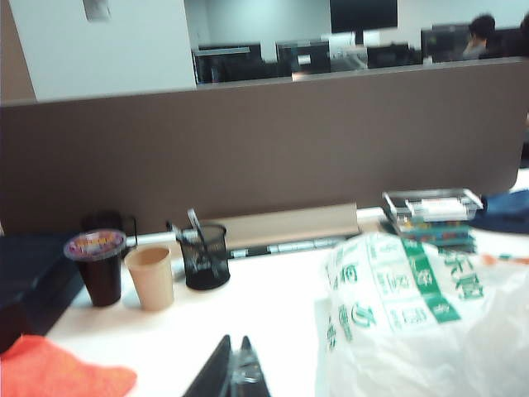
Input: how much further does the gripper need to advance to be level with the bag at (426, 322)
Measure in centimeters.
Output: 20.0
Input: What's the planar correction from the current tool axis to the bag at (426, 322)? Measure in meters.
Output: 0.158 right / 0.203 down
